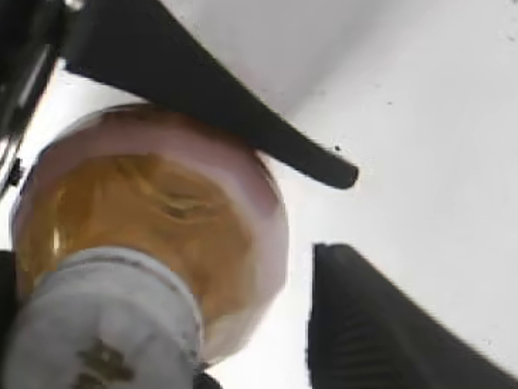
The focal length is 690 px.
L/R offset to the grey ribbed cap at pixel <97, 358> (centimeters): 1.0 to the left
